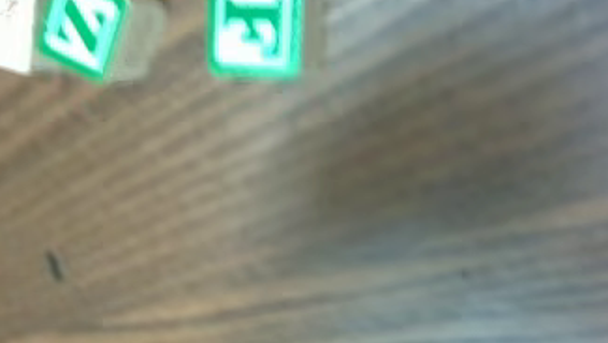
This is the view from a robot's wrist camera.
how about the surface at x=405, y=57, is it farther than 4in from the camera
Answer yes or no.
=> yes
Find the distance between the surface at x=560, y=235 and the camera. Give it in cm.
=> 20.5cm
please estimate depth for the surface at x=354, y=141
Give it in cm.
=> 21.5cm
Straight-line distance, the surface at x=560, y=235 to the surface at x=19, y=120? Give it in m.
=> 0.210m
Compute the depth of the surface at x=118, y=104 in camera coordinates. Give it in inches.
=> 9.2in
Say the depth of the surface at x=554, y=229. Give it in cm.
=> 20.5cm
